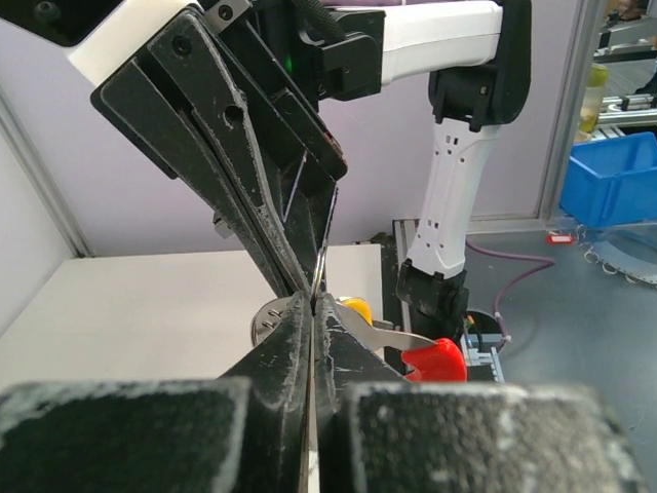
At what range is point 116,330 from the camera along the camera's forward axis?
0.778 metres

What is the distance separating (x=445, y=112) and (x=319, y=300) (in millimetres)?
420

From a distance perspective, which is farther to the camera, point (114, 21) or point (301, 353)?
point (114, 21)

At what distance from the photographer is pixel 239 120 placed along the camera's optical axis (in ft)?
0.564

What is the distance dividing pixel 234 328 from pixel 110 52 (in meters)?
0.625

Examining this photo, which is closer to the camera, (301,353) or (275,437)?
(275,437)

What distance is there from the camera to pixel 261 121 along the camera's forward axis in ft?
0.637

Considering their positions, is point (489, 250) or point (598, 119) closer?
point (489, 250)

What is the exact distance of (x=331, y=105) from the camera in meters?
0.788

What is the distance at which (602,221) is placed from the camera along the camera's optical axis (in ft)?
2.705

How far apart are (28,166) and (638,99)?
1.551 m

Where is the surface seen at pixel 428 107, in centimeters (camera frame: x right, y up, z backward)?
(17.5, 24.4, -77.9)

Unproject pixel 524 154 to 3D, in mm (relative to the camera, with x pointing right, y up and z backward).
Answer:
(363, 171, -826)

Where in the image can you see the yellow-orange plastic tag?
(355, 307)

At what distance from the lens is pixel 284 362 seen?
87mm

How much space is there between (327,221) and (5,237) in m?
0.879

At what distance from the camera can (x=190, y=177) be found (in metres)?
0.174

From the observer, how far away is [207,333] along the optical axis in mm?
748
